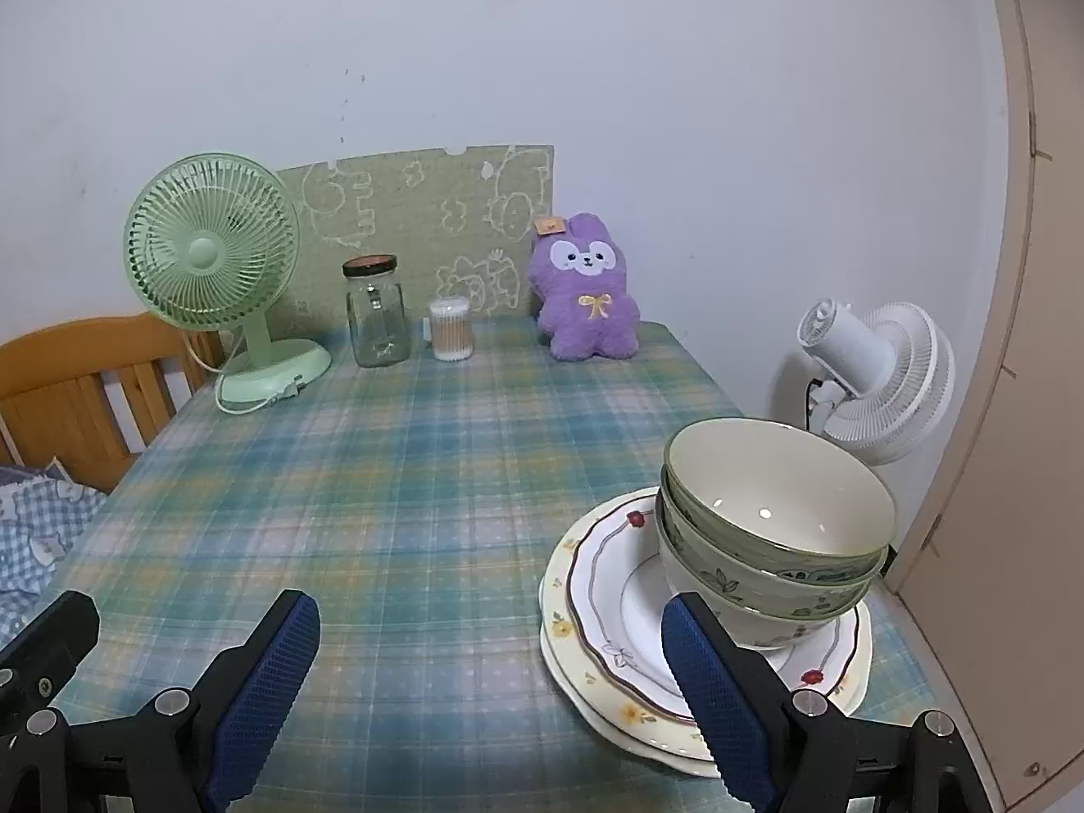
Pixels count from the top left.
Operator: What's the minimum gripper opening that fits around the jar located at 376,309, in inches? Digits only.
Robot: 2.8
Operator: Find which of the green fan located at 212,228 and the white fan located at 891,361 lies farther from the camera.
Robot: white fan
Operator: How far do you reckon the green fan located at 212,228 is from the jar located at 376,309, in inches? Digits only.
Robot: 9.1
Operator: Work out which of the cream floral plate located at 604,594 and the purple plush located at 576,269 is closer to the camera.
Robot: cream floral plate
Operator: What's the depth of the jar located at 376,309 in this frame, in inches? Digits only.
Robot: 23.5
